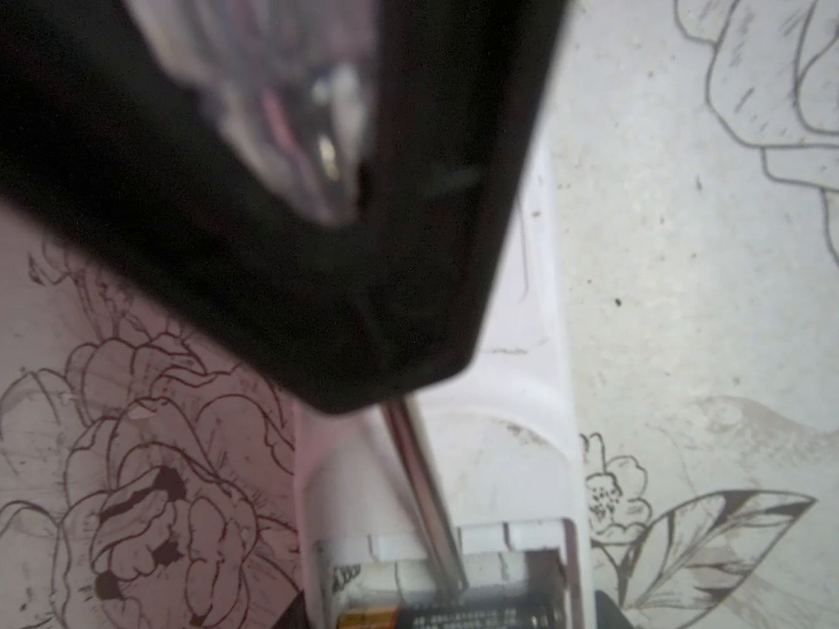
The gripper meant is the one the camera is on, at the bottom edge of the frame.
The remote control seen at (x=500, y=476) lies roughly 38 mm from the fingertips.
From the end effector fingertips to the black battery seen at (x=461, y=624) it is 14 mm.
